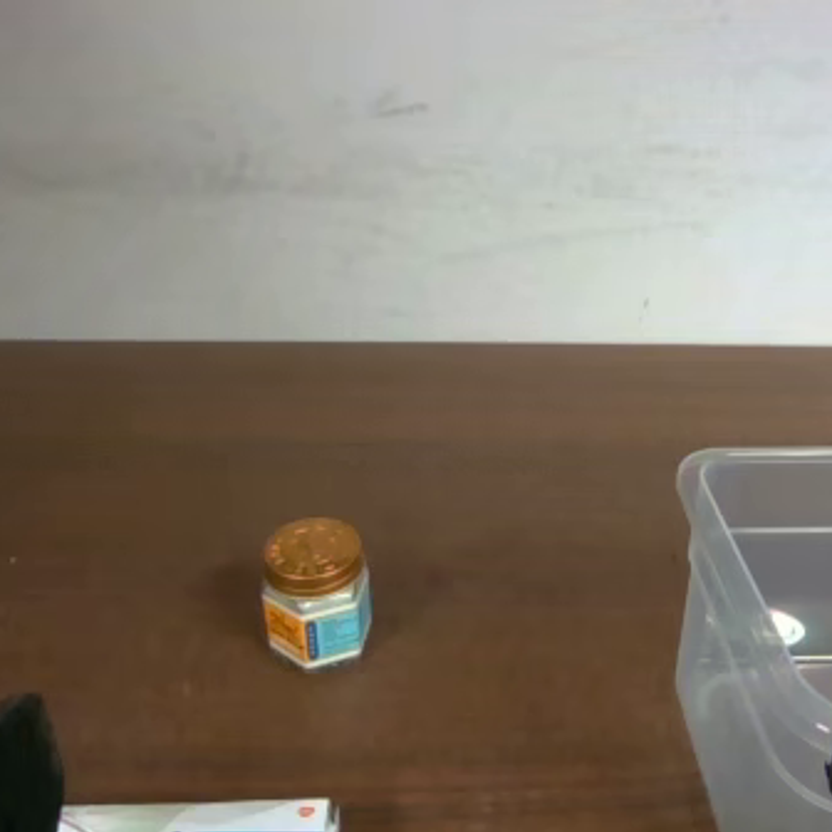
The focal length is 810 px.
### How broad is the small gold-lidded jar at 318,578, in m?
0.043 meters

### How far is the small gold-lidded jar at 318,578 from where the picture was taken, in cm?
31.7 centimeters

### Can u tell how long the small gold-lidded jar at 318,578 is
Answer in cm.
6.1 centimeters

